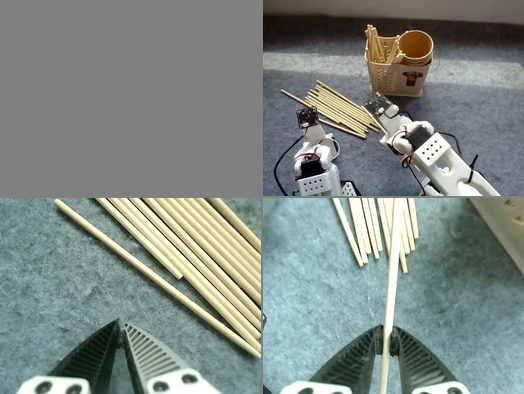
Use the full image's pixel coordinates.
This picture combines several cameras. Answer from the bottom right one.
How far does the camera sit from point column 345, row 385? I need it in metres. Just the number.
0.077
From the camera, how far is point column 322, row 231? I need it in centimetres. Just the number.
18.0
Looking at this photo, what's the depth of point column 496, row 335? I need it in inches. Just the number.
7.5
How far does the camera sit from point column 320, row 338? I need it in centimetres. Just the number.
18.4
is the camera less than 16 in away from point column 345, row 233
Yes.
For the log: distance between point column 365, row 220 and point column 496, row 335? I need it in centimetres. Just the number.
17.5
